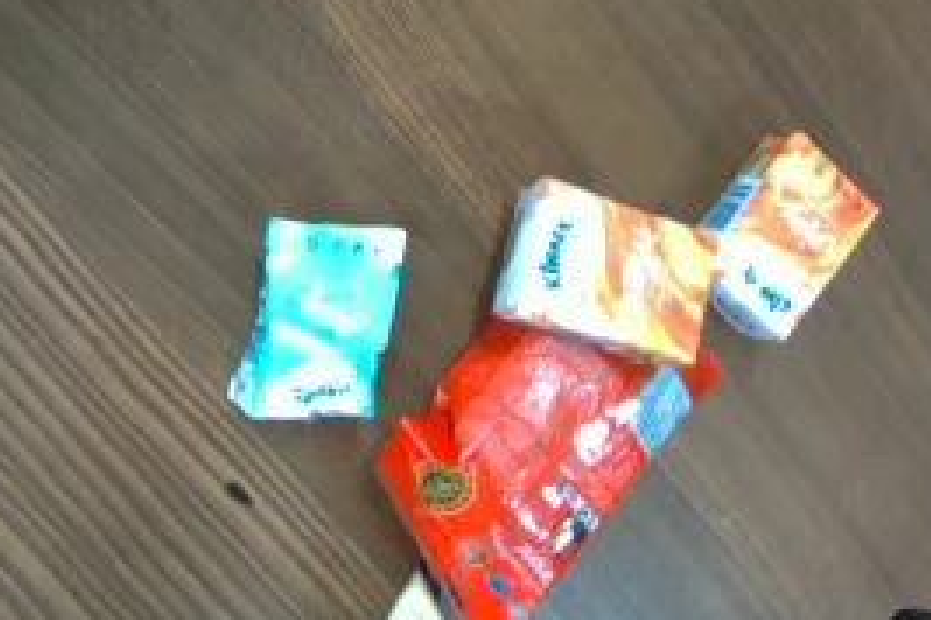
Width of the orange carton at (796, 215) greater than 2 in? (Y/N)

Y

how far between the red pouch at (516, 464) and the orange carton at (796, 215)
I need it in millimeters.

161 mm

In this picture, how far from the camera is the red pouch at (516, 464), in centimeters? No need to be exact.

43 cm

